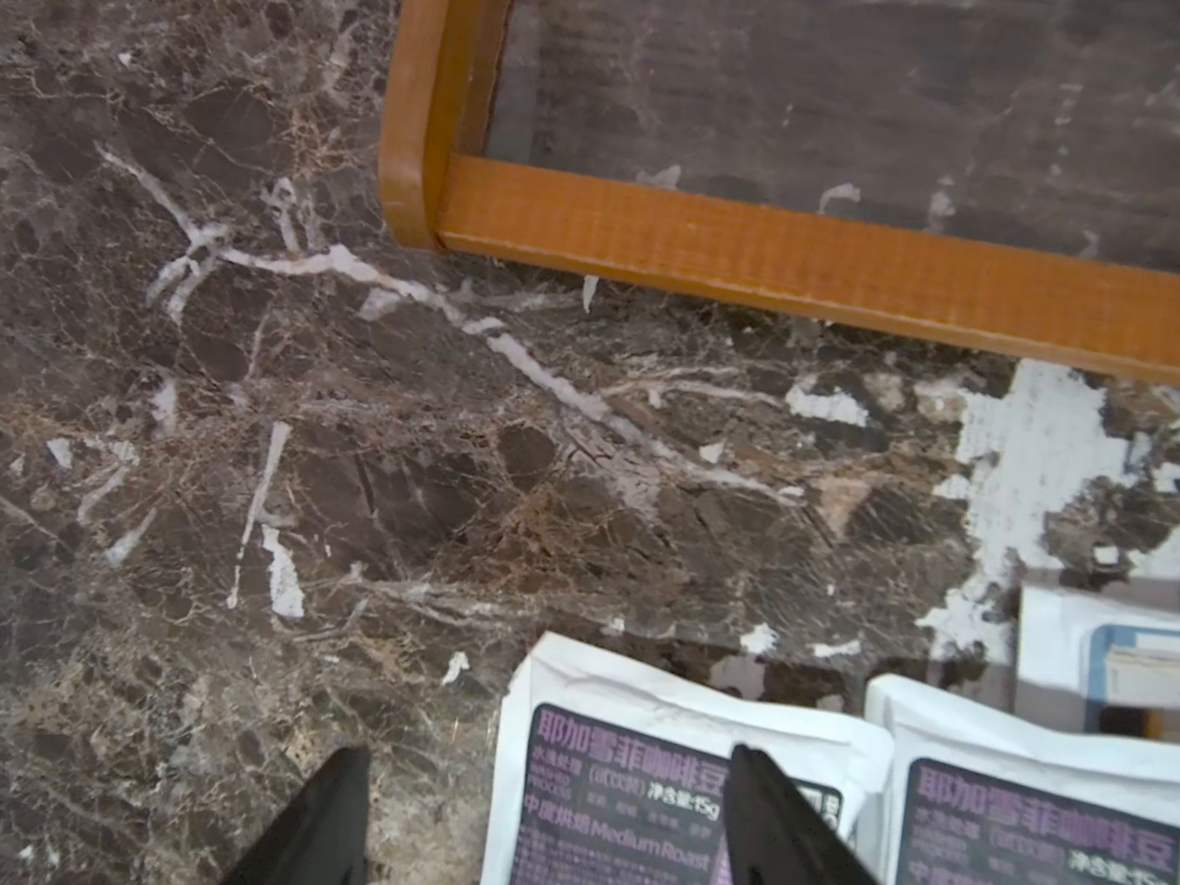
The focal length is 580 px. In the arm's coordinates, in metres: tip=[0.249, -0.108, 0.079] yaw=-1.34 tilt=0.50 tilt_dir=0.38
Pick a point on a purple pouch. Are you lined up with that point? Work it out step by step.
Purple pouch: pixel (634, 835)
Going straight down, the gripper lands at: (564, 655)
Offset right in the picture ~ 0.018 m
Offset up in the picture ~ -0.044 m
Picture right, in the arm's axes = (cos(yaw), sin(yaw)) = (cos(-1.34), sin(-1.34)) = (0.229, -0.973)
Picture up, in the arm's axes = (-sin(yaw), cos(yaw)) = (0.973, 0.229)
Move = offset right * picture right + offset up * picture up = 0.018 * (0.229, -0.973) + (-0.044) * (0.973, 0.229) = (-0.039, -0.028) m
Goal = tip + move = (0.249, -0.108) + (-0.039, -0.028) = (0.210, -0.136) m
Length of the move = sqrt((-0.039)**2 + (-0.028)**2) = 0.048 m
Lined up (within 0.02 m)? 0.048 >= 0.02, so no
